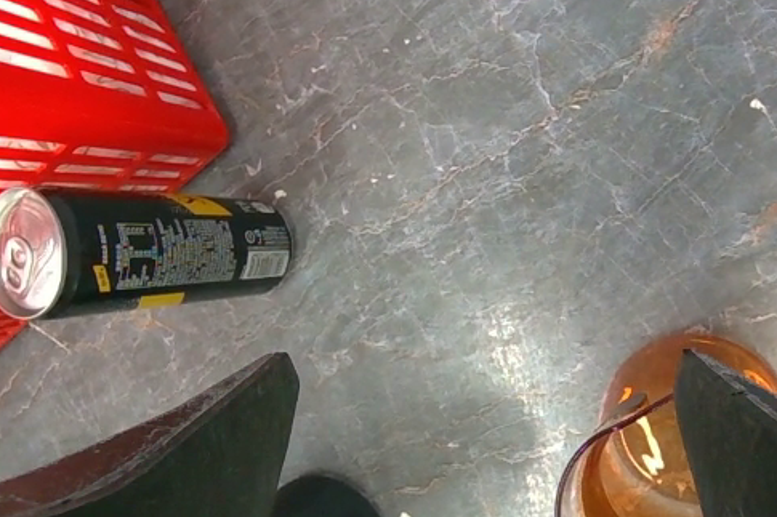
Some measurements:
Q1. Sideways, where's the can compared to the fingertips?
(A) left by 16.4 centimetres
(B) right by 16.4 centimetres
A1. (A) left by 16.4 centimetres

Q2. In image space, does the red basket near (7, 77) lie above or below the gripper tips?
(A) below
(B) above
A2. (B) above

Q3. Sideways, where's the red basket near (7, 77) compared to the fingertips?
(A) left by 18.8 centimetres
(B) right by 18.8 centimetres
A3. (A) left by 18.8 centimetres

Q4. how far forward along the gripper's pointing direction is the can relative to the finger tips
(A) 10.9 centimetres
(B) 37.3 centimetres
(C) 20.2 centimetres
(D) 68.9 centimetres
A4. (A) 10.9 centimetres

